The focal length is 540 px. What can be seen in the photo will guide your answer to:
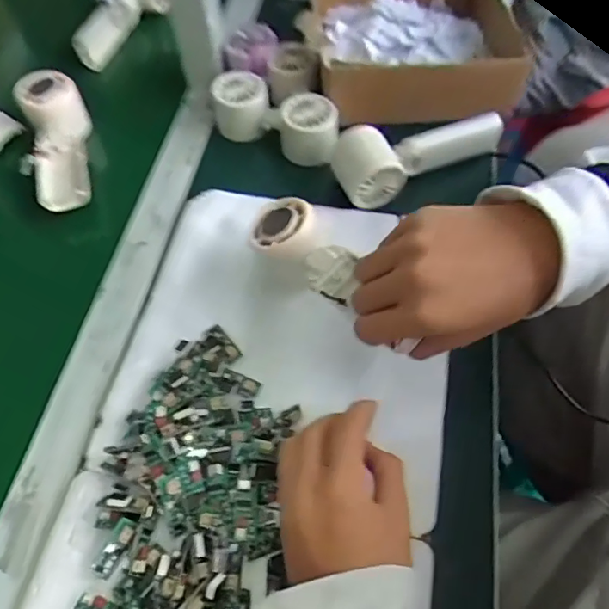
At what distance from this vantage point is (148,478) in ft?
1.178

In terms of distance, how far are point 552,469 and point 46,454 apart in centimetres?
55.7

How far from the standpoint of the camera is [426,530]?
0.358 m

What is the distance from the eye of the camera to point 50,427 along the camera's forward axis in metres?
0.410

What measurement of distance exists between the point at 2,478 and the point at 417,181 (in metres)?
0.494

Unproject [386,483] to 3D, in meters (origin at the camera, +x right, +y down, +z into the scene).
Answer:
(0.051, 0.111, 0.334)

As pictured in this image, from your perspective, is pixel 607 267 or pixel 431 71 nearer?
pixel 607 267

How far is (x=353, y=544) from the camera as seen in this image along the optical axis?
28.8cm

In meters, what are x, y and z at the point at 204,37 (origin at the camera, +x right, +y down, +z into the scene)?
(-0.106, -0.283, 0.570)

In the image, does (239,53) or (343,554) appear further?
(239,53)

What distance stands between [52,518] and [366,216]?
1.147 feet

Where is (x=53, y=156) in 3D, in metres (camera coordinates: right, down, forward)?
(-0.250, -0.148, 0.536)

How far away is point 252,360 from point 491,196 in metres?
0.209

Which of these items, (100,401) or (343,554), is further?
(100,401)

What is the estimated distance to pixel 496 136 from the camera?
521 mm

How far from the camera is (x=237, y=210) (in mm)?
506

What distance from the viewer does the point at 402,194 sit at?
51.0 centimetres

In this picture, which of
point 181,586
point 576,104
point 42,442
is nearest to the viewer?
point 181,586

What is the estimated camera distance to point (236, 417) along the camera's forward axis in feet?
1.267

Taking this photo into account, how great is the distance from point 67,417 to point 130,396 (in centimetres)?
5.0

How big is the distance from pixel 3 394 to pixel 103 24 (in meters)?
0.436

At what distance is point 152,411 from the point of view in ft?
1.242

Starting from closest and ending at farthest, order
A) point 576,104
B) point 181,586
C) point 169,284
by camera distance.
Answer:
1. point 181,586
2. point 169,284
3. point 576,104
